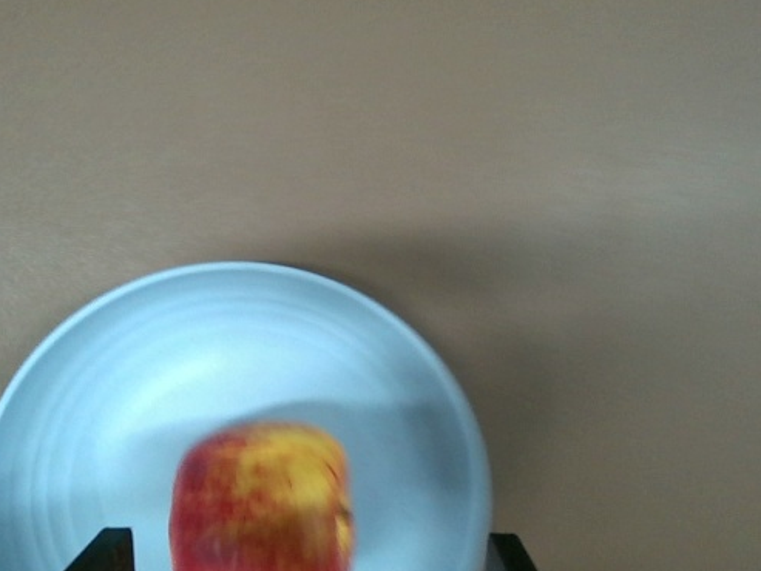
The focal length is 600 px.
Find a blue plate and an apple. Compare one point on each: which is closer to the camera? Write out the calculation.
Blue plate: at (82, 412), depth: about 24.0 cm
Apple: at (261, 519), depth: about 21.2 cm
Compare the depths: 21.2 < 24.0
Answer: apple
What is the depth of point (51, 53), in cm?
23.4
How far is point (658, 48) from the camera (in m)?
0.26
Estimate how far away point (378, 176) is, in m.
0.25
